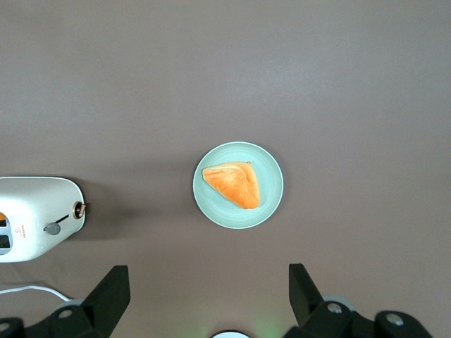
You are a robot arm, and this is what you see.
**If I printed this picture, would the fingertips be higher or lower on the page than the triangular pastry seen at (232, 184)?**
lower

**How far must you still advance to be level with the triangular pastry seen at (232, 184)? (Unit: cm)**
42.6 centimetres

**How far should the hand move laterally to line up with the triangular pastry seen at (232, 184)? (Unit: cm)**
right 1.6 centimetres

